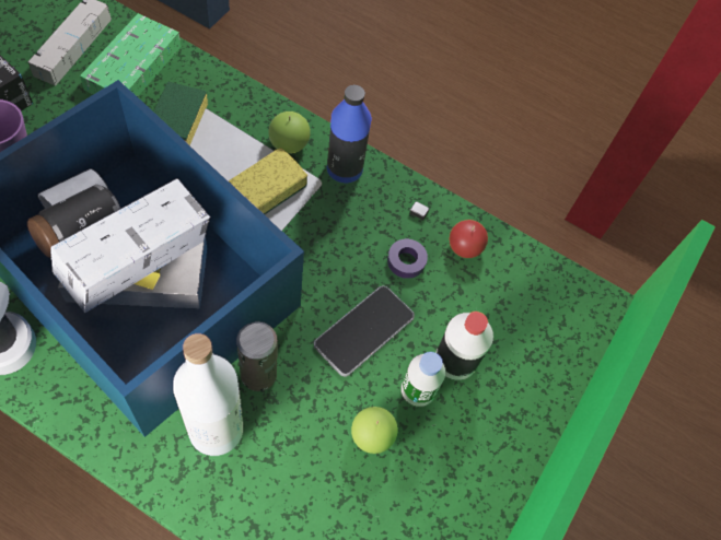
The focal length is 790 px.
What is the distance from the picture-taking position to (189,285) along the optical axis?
3.787 ft

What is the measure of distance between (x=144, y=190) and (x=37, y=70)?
11.89 inches

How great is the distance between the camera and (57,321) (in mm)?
982

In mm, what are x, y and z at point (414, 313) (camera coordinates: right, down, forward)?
(84, 68, 1225)

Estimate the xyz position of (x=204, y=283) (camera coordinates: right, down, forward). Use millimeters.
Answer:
(-242, 21, 1212)

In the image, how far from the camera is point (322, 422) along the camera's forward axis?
1.128 meters

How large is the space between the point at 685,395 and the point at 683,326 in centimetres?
21.8

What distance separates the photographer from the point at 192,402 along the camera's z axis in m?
0.919

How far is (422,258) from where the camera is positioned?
1252 millimetres

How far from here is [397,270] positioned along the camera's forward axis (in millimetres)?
1241

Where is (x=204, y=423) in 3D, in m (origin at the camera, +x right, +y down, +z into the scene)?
(-0.192, 0.189, 0.962)

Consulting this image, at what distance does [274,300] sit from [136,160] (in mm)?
394

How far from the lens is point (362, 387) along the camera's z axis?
115.9cm

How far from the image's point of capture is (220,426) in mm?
986

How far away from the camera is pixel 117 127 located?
1229 millimetres
